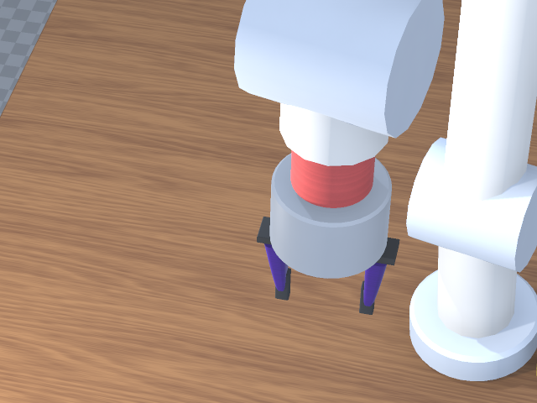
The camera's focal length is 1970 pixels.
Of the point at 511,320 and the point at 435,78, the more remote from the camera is the point at 435,78.
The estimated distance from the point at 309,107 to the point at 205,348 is 0.67 m.
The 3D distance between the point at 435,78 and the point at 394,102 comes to 0.89 m.
